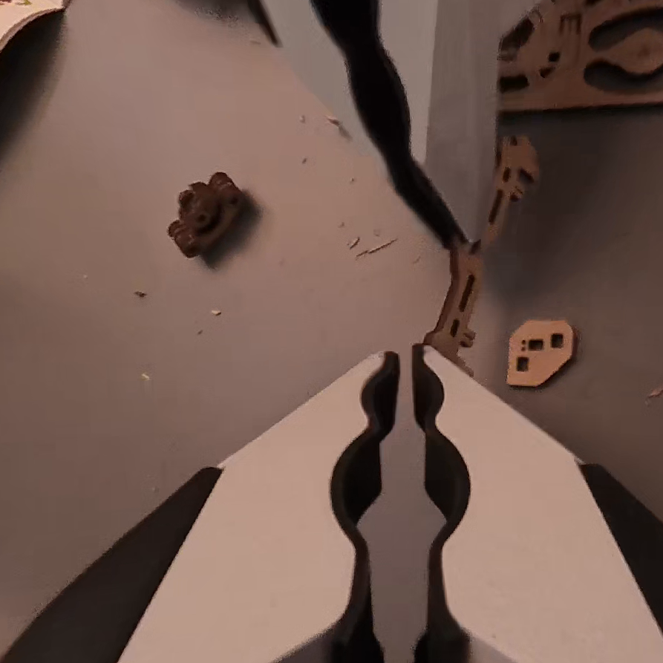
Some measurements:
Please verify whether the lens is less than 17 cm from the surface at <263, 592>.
yes
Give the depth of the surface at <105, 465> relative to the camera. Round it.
24 cm
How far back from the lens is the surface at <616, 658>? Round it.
6 cm
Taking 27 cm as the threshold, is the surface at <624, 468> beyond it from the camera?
no
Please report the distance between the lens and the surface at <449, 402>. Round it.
12 cm
